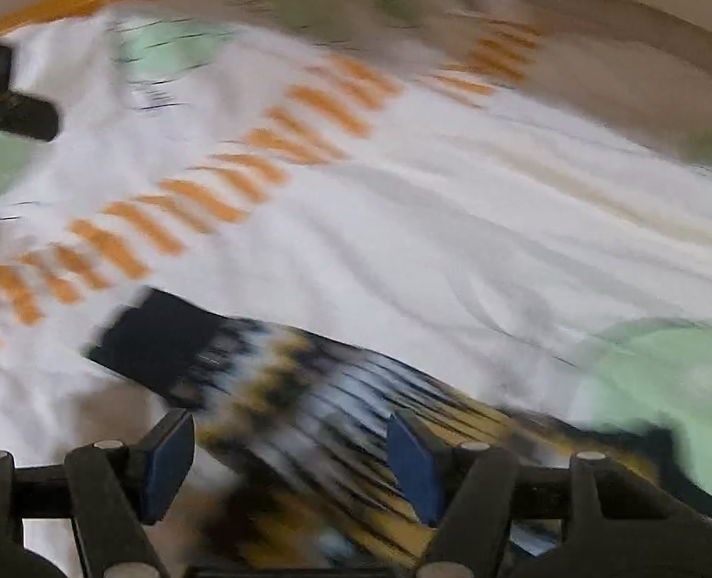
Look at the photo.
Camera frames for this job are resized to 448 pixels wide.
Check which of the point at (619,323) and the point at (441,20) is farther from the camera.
the point at (441,20)

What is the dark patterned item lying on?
White fabric with orange stripes

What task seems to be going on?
Probably picking up or folding a garment

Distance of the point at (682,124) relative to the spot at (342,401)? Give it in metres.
0.668 meters

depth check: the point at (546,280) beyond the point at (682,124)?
no

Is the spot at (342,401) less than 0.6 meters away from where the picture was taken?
yes

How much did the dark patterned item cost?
Can't tell from the photo

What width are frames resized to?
448 pixels

